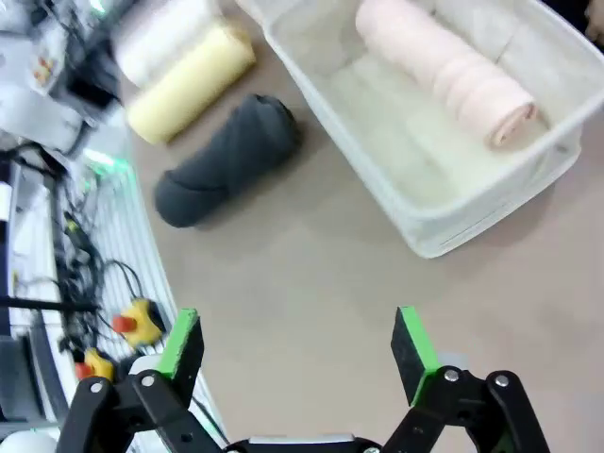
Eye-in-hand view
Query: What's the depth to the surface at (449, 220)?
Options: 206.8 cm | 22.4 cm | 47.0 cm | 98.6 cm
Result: 22.4 cm
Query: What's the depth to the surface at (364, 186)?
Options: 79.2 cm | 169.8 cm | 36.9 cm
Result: 36.9 cm
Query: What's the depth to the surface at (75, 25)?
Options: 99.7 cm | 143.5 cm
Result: 143.5 cm
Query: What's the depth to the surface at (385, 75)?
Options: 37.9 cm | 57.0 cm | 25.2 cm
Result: 37.9 cm
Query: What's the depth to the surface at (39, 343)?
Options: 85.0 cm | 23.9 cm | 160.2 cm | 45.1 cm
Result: 85.0 cm
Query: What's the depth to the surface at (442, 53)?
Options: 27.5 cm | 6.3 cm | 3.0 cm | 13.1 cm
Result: 27.5 cm
